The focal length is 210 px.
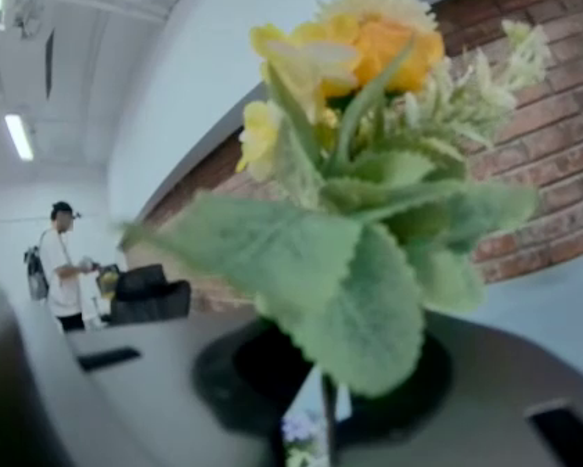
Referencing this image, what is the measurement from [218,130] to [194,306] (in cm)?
119.2

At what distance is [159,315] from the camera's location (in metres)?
1.051

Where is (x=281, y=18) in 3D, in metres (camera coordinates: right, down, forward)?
(-0.054, -0.579, 0.391)

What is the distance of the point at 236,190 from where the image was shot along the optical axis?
846mm

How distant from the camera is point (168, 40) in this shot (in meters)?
0.948

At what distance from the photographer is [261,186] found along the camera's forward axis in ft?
2.434

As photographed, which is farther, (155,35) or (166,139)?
(155,35)

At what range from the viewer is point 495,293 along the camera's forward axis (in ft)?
1.026

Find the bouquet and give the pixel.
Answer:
(351,117)

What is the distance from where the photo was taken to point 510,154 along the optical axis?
26.3 centimetres

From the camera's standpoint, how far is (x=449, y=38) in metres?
0.257

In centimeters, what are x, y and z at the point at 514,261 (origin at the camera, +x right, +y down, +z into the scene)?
(46.4, 8.9, 30.3)

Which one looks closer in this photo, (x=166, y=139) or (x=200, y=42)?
(x=200, y=42)

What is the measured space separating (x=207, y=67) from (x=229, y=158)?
38.7 cm

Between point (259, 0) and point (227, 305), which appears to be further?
point (227, 305)

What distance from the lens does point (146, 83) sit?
4.152 ft

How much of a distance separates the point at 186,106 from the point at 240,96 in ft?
1.381

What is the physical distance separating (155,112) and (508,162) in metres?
1.651
